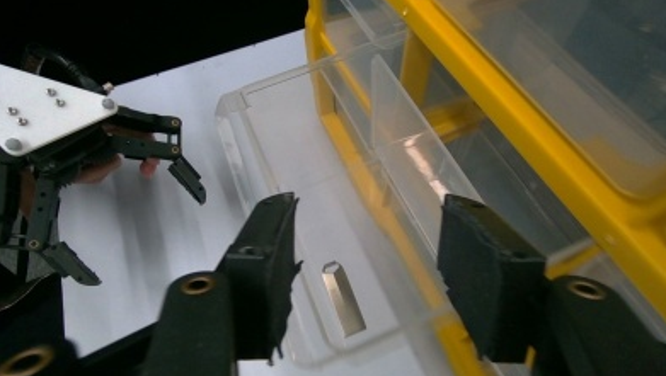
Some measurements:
Does the spot at pixel (373, 220) lie beyond 20 centimetres of the camera? Yes.
Need the farther of the spot at pixel (287, 148) and the spot at pixel (358, 281) from the camera. The spot at pixel (287, 148).
Tell me which of the spot at pixel (321, 147) and the spot at pixel (40, 242) is more distant from the lens. The spot at pixel (321, 147).
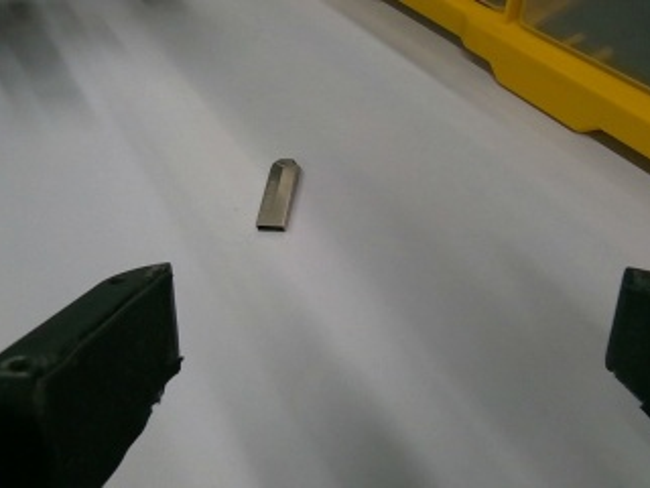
Does the spot at pixel (108, 200) lie beyond 46 centimetres of the camera? No.
Need the farther of the spot at pixel (74, 267) and the spot at pixel (61, 184) from the camera. The spot at pixel (61, 184).
Tell me which of the spot at pixel (537, 55) and the spot at pixel (360, 373) is more distant from the lens. The spot at pixel (537, 55).
